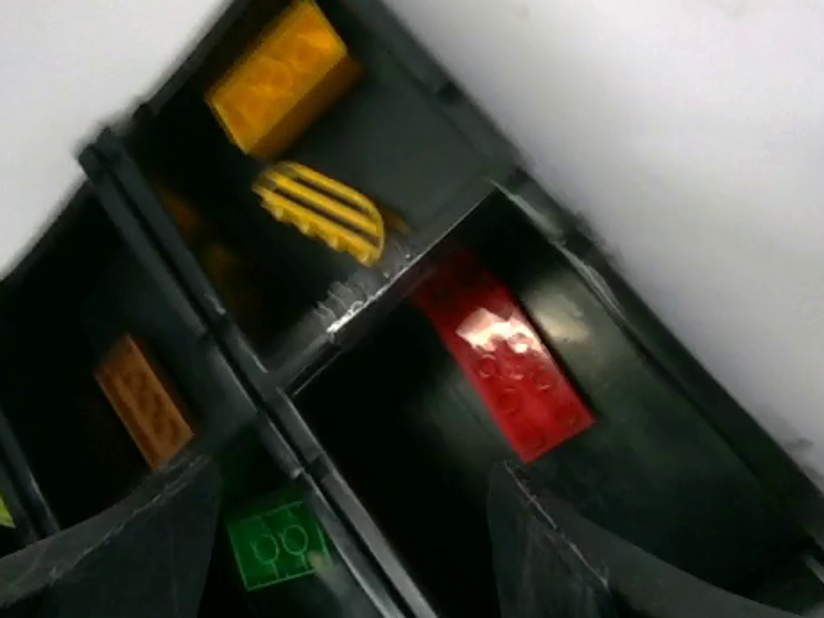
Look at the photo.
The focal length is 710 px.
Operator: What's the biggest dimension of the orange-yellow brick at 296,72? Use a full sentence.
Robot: Lengthwise, the orange-yellow brick at 296,72 comes in at around 6.7 cm.
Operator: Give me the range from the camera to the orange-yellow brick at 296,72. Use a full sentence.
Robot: From where the picture was taken, the orange-yellow brick at 296,72 is about 32.1 cm away.
